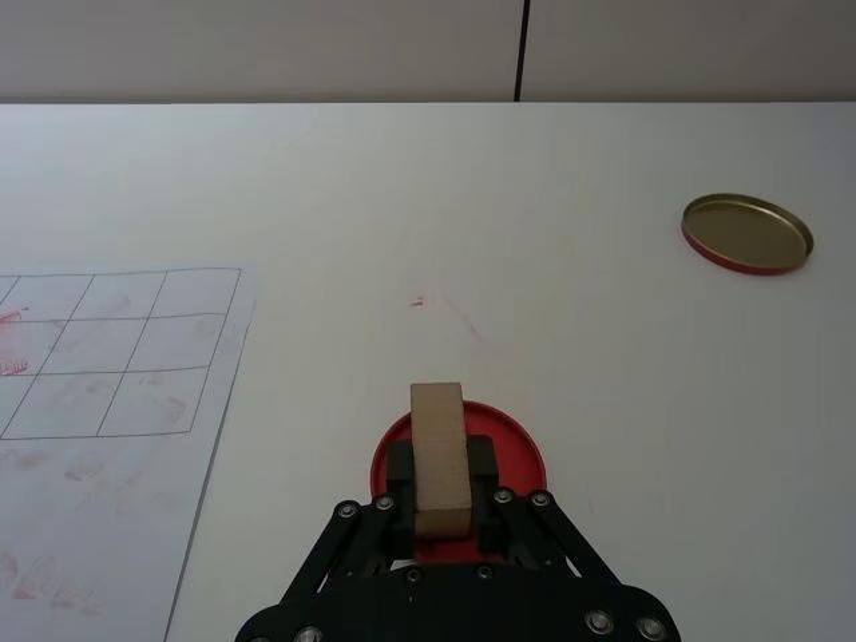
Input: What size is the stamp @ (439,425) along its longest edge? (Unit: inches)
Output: ~2 inches.
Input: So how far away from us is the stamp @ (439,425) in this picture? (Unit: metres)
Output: ~0.17 metres.
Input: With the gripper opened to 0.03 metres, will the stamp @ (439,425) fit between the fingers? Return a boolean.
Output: True
